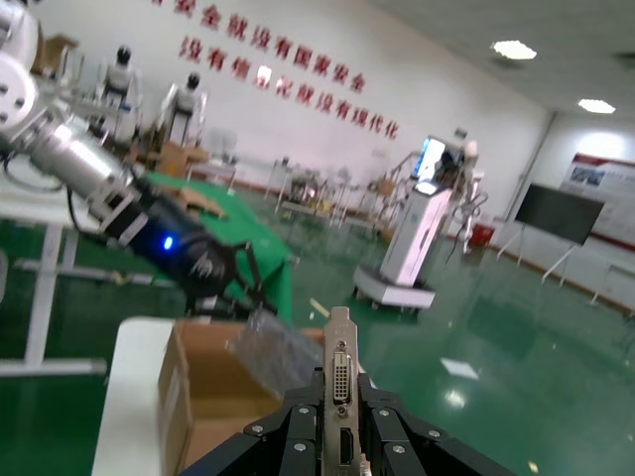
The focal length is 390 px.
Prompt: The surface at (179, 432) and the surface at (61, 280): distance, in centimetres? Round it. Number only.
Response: 225

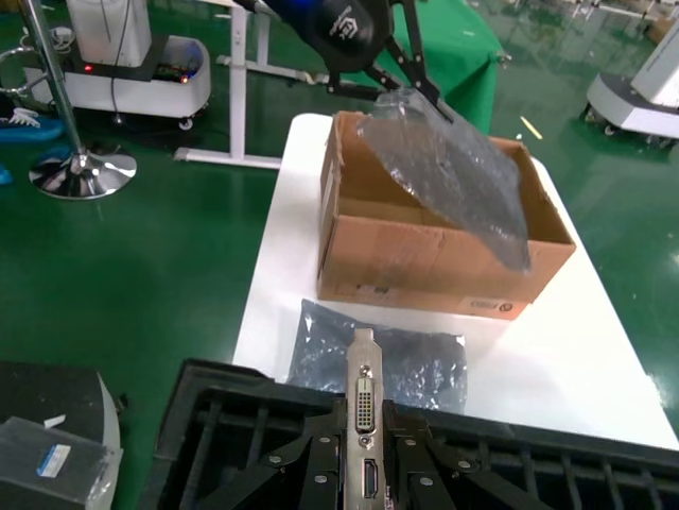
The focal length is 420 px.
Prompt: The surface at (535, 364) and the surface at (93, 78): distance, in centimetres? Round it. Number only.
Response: 191

